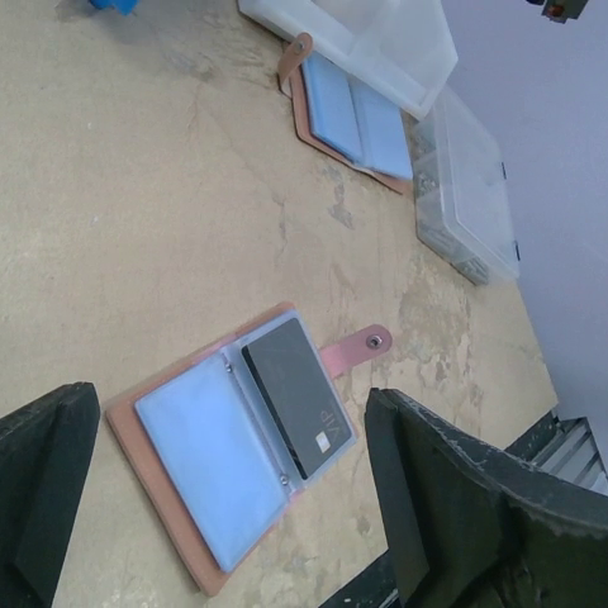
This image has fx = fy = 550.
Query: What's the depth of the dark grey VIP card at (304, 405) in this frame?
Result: Maybe 13.0 inches.
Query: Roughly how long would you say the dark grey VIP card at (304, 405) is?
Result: Probably 3.3 inches.
